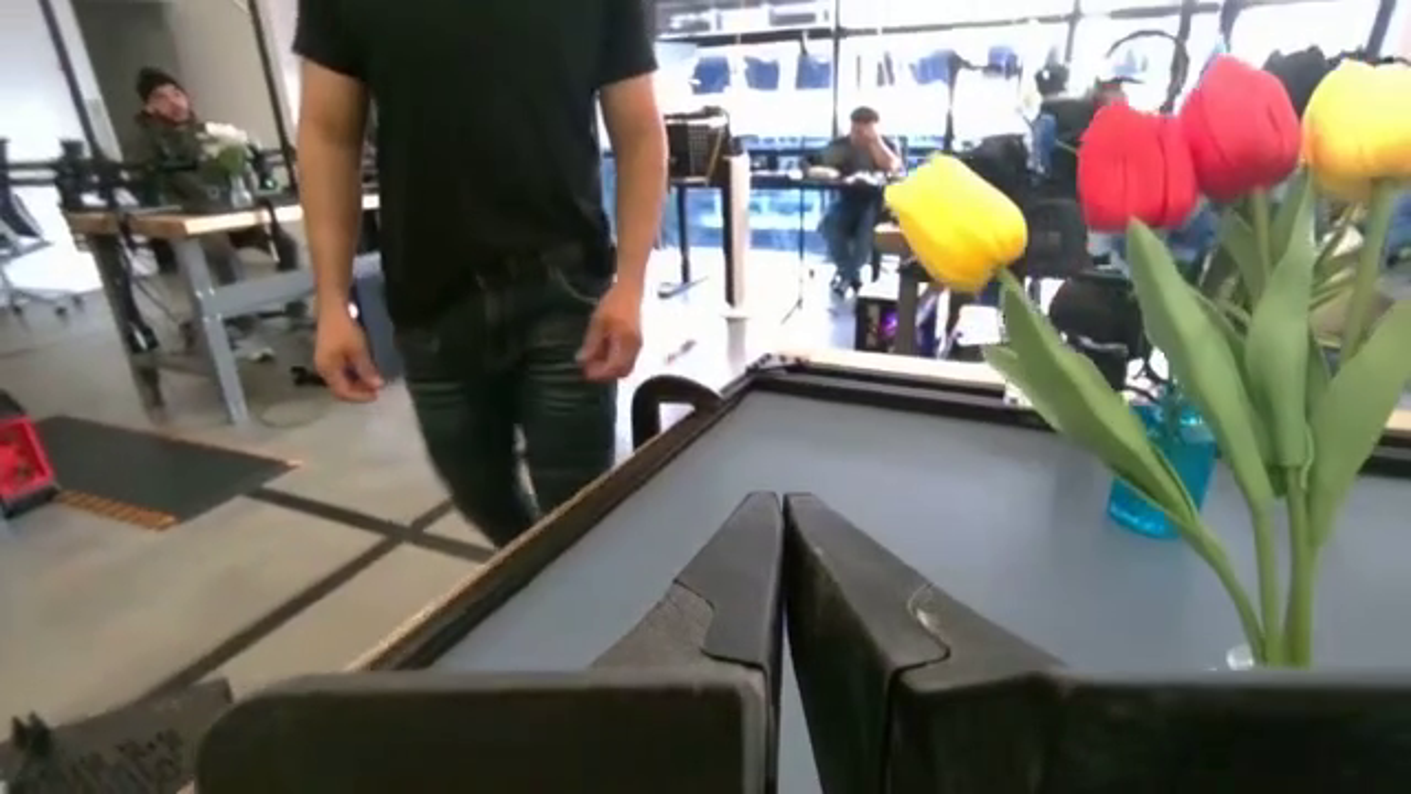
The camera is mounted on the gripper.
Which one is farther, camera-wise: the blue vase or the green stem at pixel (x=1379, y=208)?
Farther: the blue vase

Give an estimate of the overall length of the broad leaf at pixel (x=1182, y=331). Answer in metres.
close to 0.087 metres

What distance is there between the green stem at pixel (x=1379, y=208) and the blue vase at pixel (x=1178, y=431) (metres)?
It's about 0.334 metres.

